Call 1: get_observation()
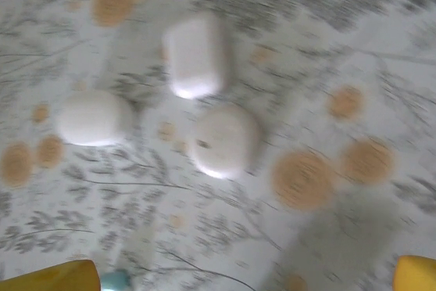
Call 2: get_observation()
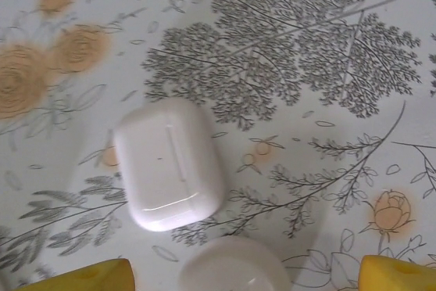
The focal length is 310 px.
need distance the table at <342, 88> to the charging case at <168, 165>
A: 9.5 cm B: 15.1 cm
A
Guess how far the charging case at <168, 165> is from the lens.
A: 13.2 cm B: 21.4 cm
A
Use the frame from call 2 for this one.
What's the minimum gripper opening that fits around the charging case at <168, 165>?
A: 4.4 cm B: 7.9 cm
A
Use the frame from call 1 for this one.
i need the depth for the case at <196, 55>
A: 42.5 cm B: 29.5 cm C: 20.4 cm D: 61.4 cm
C
